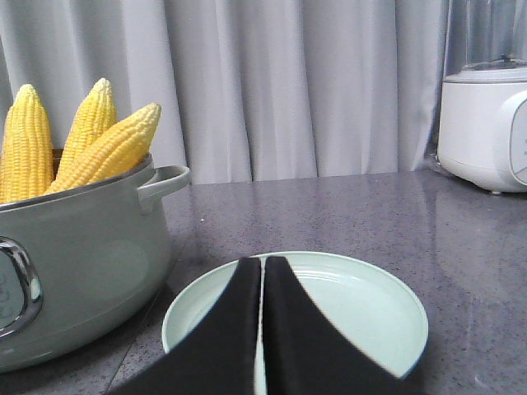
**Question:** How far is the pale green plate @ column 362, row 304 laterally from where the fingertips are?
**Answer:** Just about 3.3 inches right.

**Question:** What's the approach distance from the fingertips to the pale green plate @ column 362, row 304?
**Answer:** Approximately 7.2 inches.

